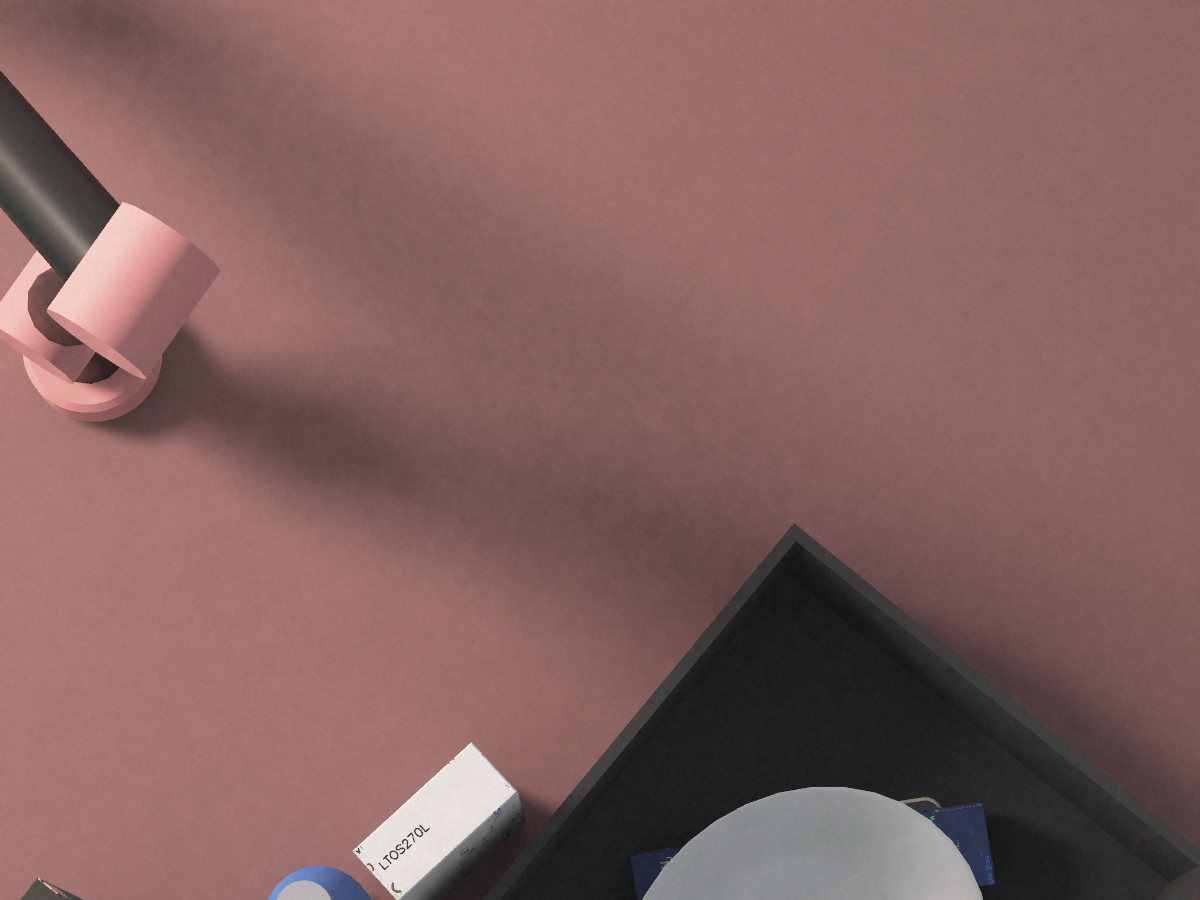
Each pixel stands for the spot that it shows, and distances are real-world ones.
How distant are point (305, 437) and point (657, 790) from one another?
11.72 inches

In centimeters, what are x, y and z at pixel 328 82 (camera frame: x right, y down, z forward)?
(-16.5, -22.4, 225.8)

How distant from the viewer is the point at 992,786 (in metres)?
2.17

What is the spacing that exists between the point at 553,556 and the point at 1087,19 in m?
0.46

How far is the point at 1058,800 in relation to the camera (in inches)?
85.39

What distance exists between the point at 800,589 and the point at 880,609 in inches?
4.97

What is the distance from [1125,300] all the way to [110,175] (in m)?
0.62

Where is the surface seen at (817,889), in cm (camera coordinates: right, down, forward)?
(12.0, 24.3, 205.6)

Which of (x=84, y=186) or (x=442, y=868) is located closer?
(x=84, y=186)

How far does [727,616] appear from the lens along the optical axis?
6.801 feet

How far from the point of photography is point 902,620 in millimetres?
2072

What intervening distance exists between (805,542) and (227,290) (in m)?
0.40

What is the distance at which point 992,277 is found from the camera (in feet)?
7.32

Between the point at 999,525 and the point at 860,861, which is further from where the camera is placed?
the point at 999,525

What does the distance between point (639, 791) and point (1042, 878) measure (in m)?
0.24

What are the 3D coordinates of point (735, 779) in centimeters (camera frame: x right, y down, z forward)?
(7.9, 19.3, 217.3)

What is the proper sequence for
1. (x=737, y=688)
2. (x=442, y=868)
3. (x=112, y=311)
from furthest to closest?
(x=737, y=688)
(x=442, y=868)
(x=112, y=311)

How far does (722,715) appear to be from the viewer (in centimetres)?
218.0

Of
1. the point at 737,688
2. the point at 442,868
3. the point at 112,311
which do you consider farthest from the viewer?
the point at 737,688

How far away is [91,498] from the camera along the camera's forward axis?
2.21 meters

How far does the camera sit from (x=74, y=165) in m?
1.89

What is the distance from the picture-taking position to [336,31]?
226.4 centimetres
